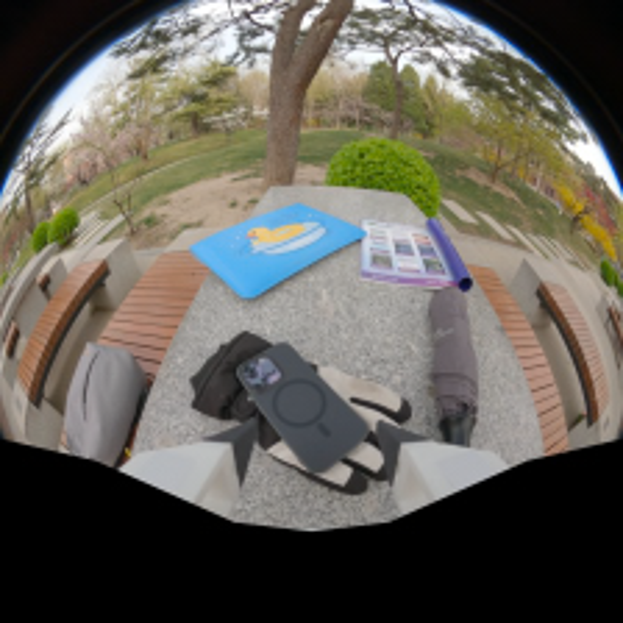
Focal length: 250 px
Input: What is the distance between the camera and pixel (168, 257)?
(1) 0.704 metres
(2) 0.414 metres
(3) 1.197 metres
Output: 3
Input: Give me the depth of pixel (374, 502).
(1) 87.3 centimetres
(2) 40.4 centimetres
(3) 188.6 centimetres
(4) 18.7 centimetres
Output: 4
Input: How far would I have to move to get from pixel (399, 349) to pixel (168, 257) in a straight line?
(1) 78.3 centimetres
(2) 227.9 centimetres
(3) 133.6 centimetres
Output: 3
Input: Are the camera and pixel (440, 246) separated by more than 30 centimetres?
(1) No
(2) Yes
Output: 2
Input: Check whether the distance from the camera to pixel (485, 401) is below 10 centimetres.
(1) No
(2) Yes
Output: 1
